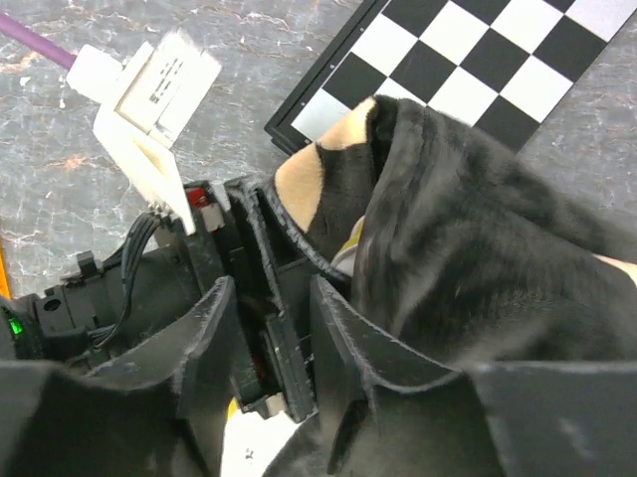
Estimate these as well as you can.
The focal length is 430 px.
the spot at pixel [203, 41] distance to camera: 37.4 centimeters
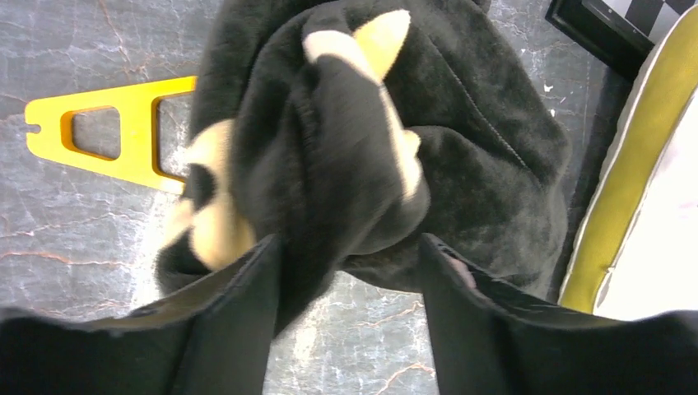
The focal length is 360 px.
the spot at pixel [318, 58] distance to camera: 16.8 centimeters
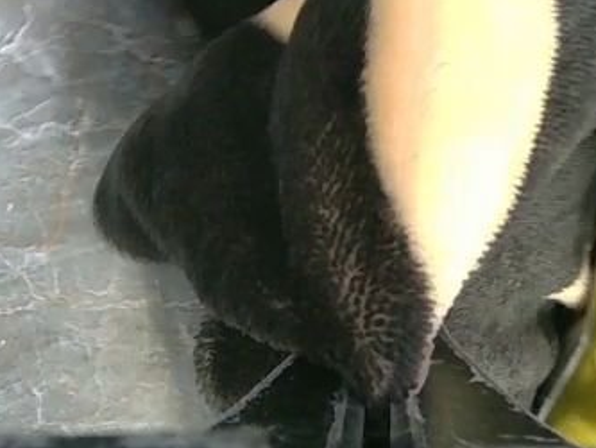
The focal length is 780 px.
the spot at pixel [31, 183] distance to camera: 20.7 centimeters
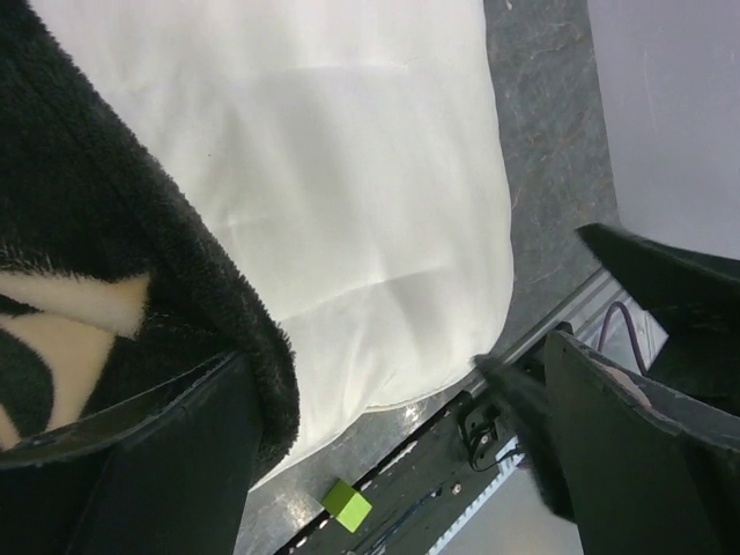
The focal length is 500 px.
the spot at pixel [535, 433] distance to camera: 20.4 centimeters
